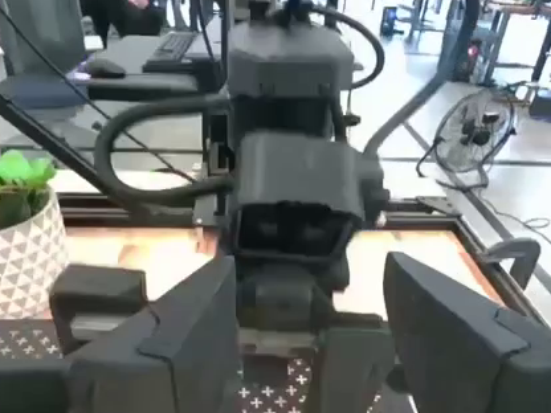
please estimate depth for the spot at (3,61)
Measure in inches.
about 102.7 inches
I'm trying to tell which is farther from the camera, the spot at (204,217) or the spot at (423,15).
the spot at (423,15)
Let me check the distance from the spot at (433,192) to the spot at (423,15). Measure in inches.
about 213.4 inches
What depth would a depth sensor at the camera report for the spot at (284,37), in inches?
about 7.8 inches
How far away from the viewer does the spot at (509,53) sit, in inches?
about 184.6 inches
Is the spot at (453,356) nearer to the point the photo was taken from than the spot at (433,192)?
yes
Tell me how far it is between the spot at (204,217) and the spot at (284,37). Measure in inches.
about 19.1 inches
